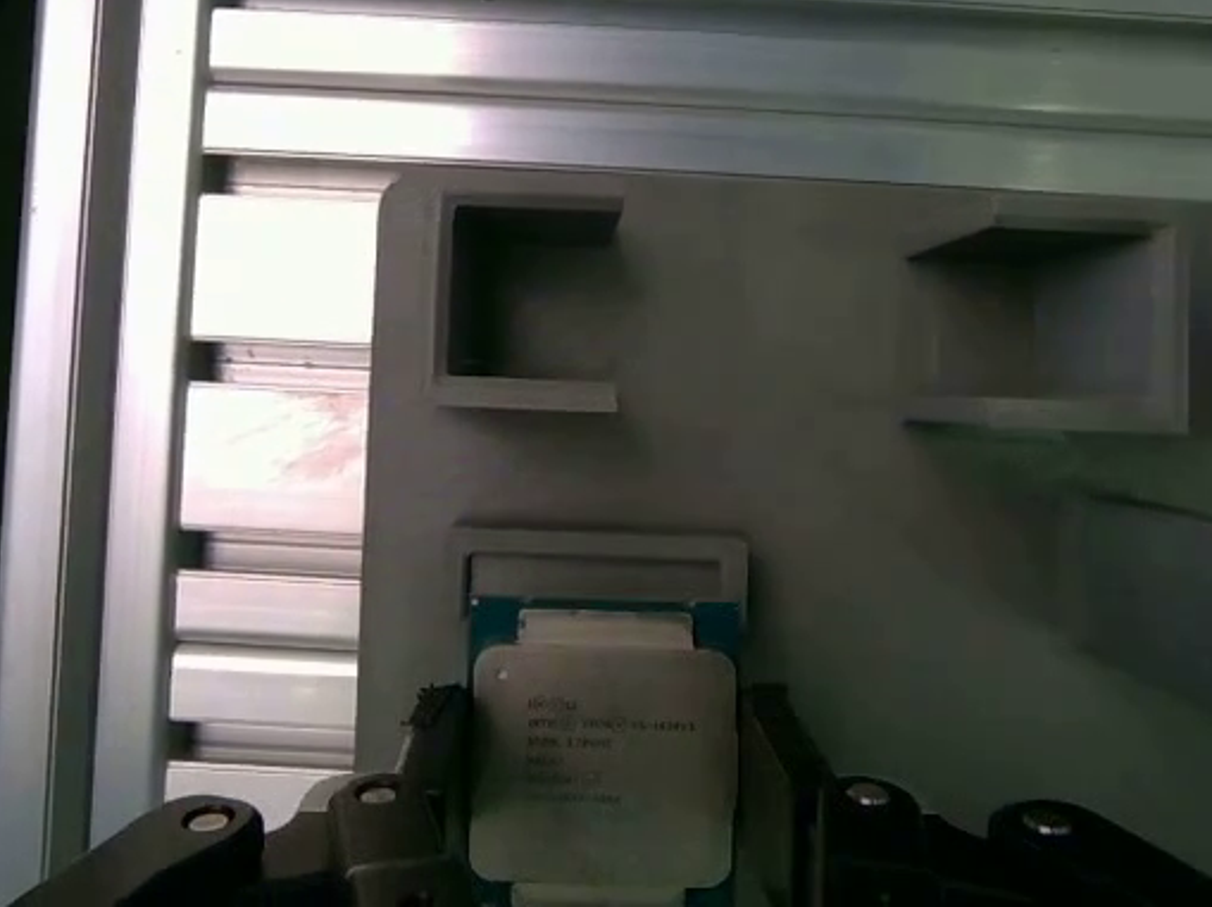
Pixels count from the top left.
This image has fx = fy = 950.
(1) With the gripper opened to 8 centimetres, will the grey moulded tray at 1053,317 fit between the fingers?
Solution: yes
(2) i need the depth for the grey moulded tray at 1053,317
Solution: I'd say 0.183 metres.
